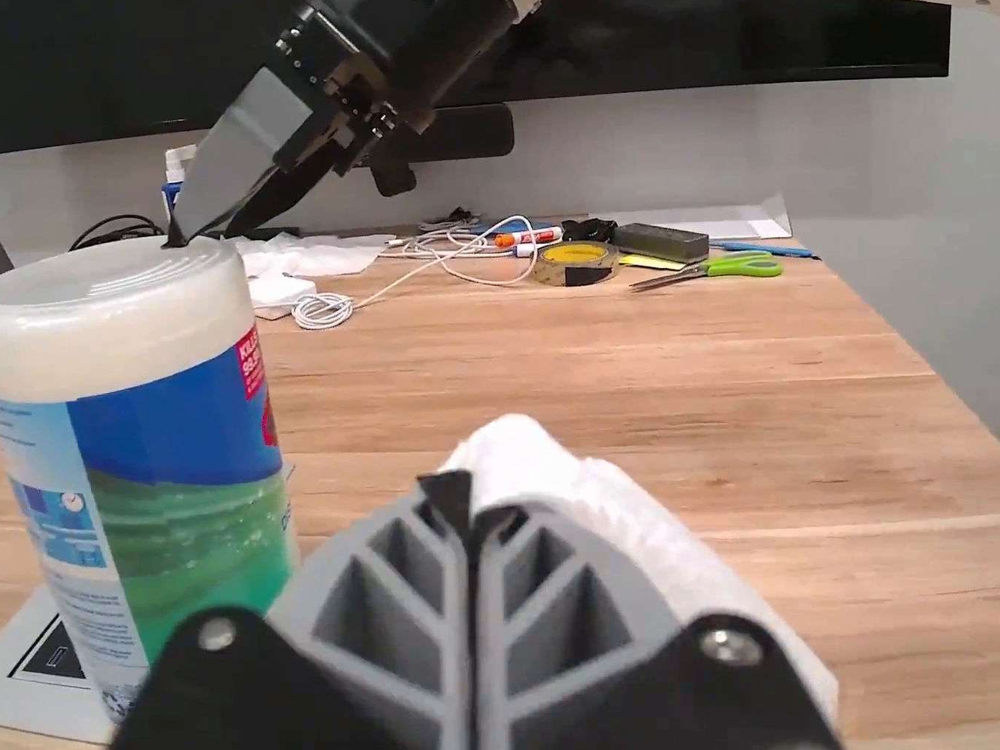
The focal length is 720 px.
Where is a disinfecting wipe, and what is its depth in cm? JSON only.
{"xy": [115, 357], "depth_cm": 22.9}
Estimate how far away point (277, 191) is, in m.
0.371
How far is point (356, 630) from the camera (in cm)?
9.0
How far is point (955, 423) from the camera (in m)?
0.497
